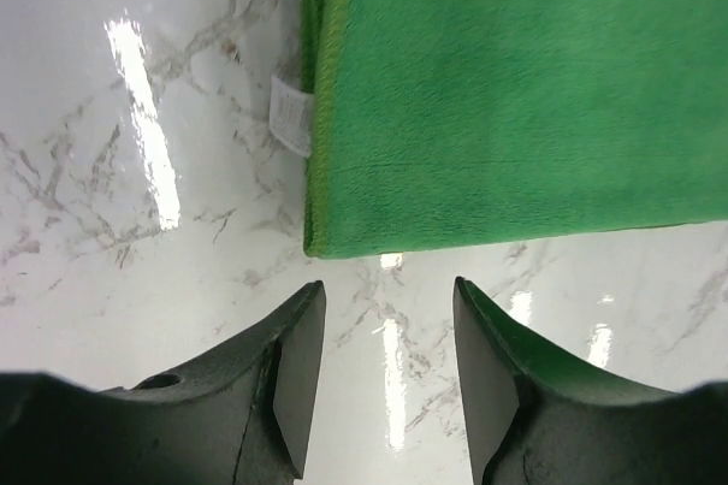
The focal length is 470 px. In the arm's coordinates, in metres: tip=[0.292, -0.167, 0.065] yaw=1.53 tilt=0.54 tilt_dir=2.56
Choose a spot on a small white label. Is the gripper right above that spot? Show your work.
Small white label: at (293, 106)
Where the gripper would land: (360, 247)
Error right in the image ≈ -0.020 m
Error up in the image ≈ 0.053 m
Image right, in the arm's axes = (cos(yaw), sin(yaw)) = (cos(1.53), sin(1.53)) = (0.041, 0.999)
Image up, in the arm's axes = (-sin(yaw), cos(yaw)) = (-0.999, 0.041)
Move = error right × image right + error up × image up = -0.020 × (0.041, 0.999) + 0.053 × (-0.999, 0.041) = (-0.054, -0.018) m
New position = tip + move = (0.292, -0.167) + (-0.054, -0.018) = (0.238, -0.185) m
Distance to move = √((-0.054)² + (-0.018)²) = 0.057 m
Lined up (within 0.02 m)? 0.057 ≥ 0.02, so no
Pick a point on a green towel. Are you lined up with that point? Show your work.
Green towel: at (512, 90)
Where the gripper would land: (360, 247)
Error right in the image ≈ 0.058 m
Error up in the image ≈ 0.055 m
Image right, in the arm's axes = (cos(yaw), sin(yaw)) = (cos(1.53), sin(1.53)) = (0.041, 0.999)
Image up, in the arm's axes = (-sin(yaw), cos(yaw)) = (-0.999, 0.041)
Move = error right × image right + error up × image up = 0.058 × (0.041, 0.999) + 0.055 × (-0.999, 0.041) = (-0.053, 0.060) m
New position = tip + move = (0.292, -0.167) + (-0.053, 0.060) = (0.239, -0.107) m
Distance to move = √((-0.053)² + 0.060²) = 0.080 m
Lined up (within 0.02 m)? 0.080 ≥ 0.02, so no
